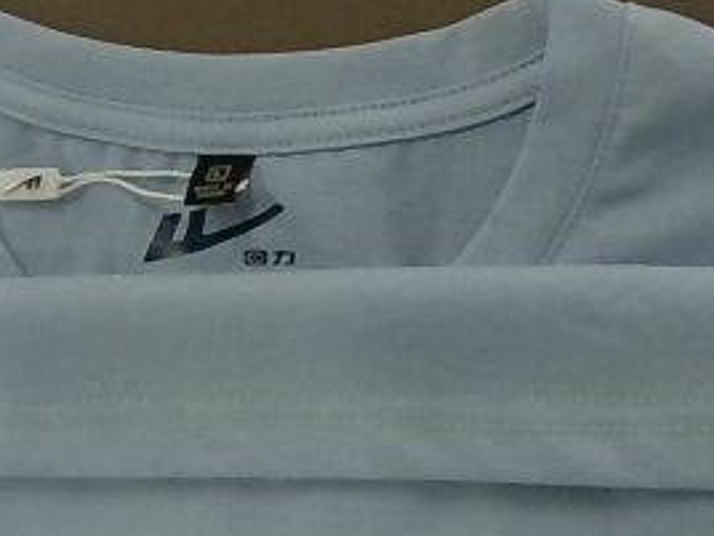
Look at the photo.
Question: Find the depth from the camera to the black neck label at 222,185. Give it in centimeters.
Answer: 30.1 centimeters

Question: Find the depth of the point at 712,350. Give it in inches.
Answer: 10.2 inches

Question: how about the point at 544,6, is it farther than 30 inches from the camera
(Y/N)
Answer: N

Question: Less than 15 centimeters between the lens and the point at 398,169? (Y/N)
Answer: N

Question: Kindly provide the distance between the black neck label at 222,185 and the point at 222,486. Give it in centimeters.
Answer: 7.3 centimeters

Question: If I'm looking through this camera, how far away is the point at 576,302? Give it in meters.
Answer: 0.268 meters

